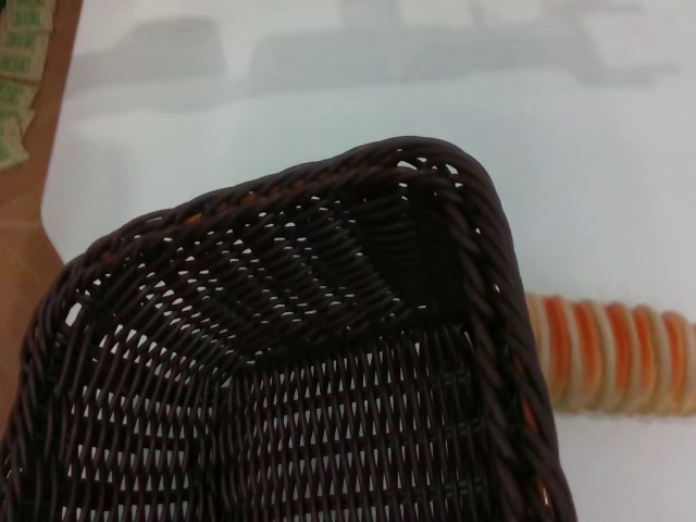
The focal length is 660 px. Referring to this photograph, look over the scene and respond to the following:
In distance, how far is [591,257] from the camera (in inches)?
17.36

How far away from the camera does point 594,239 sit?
0.446 m

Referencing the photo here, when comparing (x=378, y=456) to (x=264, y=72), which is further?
(x=264, y=72)

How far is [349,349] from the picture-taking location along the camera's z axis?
406 millimetres

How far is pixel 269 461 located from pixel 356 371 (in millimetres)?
72

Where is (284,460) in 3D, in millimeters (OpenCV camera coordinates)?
(-41, 114, 381)

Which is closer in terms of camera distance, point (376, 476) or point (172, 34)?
point (376, 476)

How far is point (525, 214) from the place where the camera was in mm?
459

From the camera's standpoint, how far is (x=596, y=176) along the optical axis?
46.7cm

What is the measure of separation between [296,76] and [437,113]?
114mm

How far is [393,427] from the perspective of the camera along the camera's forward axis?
374 millimetres

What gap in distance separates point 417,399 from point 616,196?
20.7 cm

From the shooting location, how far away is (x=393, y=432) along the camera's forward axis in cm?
37.3

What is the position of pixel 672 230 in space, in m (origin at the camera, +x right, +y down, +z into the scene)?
(0.213, -0.022, 0.446)

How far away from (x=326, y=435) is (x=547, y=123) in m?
0.277

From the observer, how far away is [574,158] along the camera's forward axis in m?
0.474

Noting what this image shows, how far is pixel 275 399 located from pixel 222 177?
6.99 inches

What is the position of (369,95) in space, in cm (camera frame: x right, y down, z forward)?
(1.1, -12.8, 50.5)

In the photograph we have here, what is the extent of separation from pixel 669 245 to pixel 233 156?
31.2 cm

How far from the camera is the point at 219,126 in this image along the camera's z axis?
50.3 cm

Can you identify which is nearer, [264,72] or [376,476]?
[376,476]
